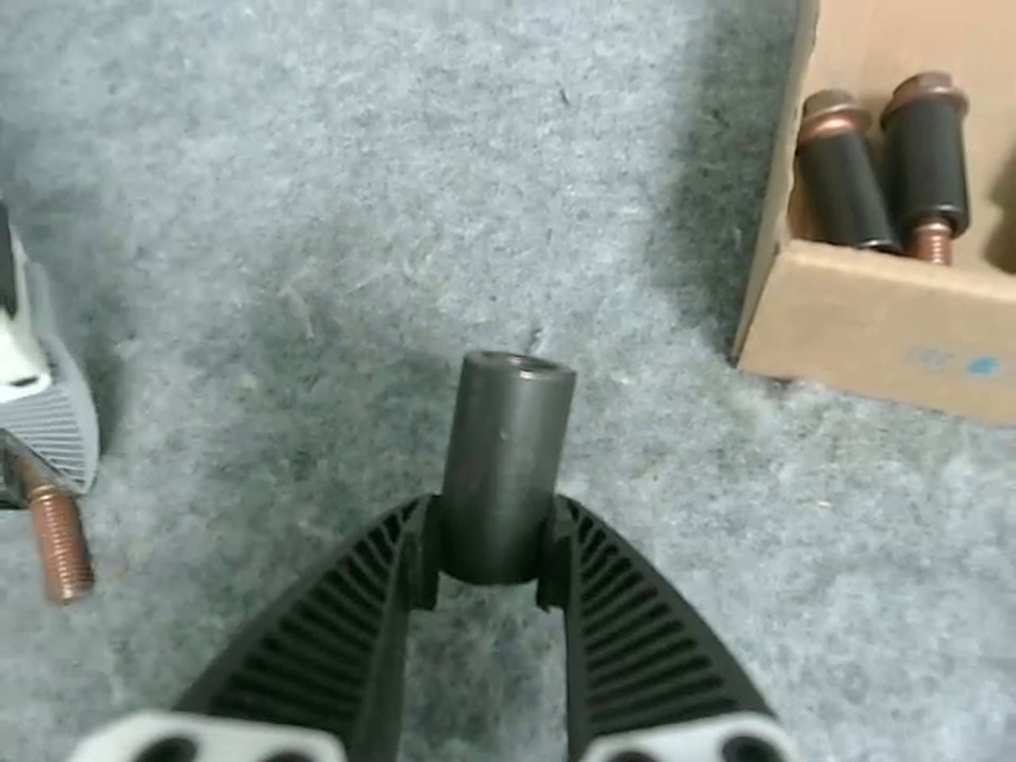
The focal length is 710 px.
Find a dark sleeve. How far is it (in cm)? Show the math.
Position in the image: (505, 453)
Opposite edges: (447, 460), (556, 480)
Size in pixels = sqrt((556 - 447)^2 + (480 - 460)^2) = 111 px
True size: about 1.9 cm
Distance from the camera = focal length * true size / size in pixels = 710 * 1.9 / 111 = 12.2 cm
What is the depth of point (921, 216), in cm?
17.2
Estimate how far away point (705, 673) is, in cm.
8.5
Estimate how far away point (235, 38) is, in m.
0.254
